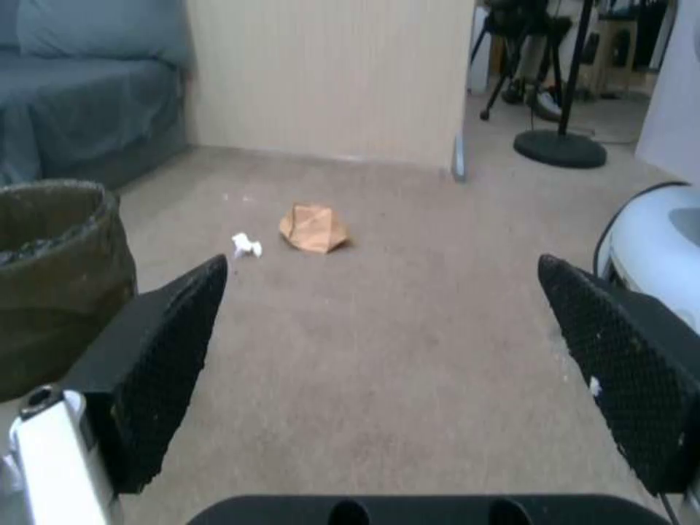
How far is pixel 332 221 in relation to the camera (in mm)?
1015

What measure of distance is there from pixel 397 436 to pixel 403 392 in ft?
0.23

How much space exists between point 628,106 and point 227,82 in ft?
9.38

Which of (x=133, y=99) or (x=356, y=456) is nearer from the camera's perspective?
(x=356, y=456)

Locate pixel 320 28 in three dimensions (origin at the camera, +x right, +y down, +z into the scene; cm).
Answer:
(-12.4, -71.1, 142.0)

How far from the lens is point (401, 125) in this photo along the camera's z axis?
150.1 cm

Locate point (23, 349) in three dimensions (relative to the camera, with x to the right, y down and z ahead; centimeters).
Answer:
(-39.3, 7.4, 42.7)

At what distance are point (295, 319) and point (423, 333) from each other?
9.95 inches

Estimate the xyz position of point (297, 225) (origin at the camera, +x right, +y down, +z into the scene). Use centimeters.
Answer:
(-15.3, -8.6, 102.1)

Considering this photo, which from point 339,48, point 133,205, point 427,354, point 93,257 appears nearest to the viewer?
point 93,257

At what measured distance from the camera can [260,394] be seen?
22.89 inches

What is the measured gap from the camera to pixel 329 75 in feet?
4.87

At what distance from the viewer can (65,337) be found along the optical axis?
1.513ft

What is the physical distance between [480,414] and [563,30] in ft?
7.45

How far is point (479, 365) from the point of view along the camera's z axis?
0.63 metres

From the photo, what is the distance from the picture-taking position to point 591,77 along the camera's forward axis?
2941mm

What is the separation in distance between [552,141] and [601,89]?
6.171ft

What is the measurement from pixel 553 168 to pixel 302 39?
1.12 meters

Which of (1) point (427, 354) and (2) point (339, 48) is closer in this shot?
(1) point (427, 354)

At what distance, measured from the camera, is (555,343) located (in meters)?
0.68

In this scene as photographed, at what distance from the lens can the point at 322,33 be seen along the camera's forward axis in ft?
4.68

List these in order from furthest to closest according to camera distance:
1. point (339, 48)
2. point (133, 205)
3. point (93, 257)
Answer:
point (339, 48), point (133, 205), point (93, 257)

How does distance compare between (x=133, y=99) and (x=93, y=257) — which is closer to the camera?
(x=93, y=257)
